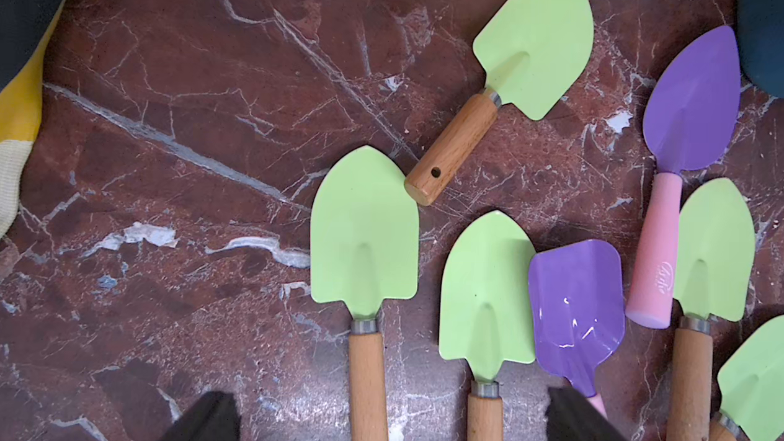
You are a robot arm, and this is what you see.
To line up with the purple shovel @ (x=691, y=113), the gripper must shift right.
The camera depth at the green shovel @ (x=364, y=225) is 11 inches.
In the photo, the green shovel @ (x=364, y=225) is found to the left of the gripper.
